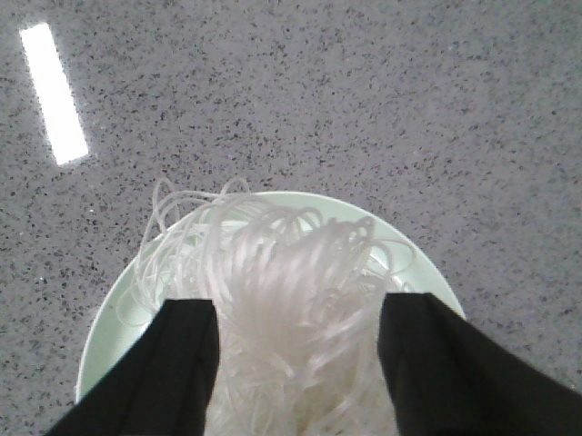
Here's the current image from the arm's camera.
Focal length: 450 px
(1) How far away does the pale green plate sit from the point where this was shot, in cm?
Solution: 21.8 centimeters
